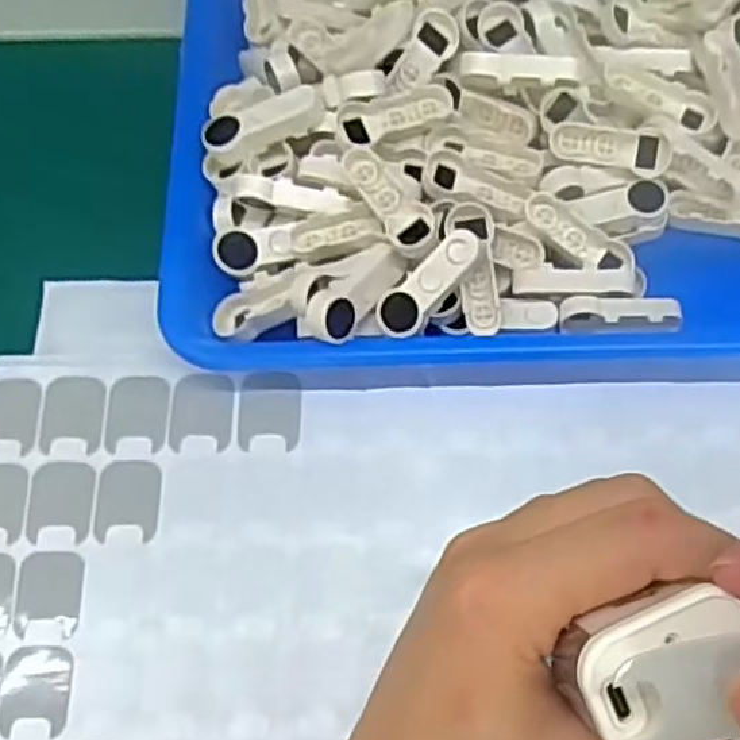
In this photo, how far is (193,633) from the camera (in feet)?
1.073

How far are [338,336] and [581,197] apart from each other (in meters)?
0.118

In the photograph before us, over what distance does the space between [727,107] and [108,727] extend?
346 mm

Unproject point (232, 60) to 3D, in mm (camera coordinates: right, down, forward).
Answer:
(-56, -131, 428)

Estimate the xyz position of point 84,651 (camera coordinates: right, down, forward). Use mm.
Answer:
(-107, 109, 332)

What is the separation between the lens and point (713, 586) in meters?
0.160

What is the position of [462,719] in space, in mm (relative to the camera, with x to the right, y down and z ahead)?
(20, 79, 181)

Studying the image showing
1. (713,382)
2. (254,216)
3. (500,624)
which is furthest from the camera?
(254,216)

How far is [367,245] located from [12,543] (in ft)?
0.595

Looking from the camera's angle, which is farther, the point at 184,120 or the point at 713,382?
the point at 184,120

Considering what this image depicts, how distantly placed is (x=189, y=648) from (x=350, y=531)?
2.94 inches

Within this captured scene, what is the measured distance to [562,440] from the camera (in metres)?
0.334

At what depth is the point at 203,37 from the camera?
0.426 meters

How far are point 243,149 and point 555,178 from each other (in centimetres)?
12.8

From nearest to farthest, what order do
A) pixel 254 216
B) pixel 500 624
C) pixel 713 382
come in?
pixel 500 624 → pixel 713 382 → pixel 254 216

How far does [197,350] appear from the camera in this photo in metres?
0.366

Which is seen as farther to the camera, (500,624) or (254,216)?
(254,216)

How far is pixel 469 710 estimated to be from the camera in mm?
181

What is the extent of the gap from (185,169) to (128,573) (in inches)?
6.60

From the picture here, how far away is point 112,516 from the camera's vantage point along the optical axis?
0.354m

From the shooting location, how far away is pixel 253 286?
0.374m

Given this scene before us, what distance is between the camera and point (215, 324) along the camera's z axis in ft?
1.221
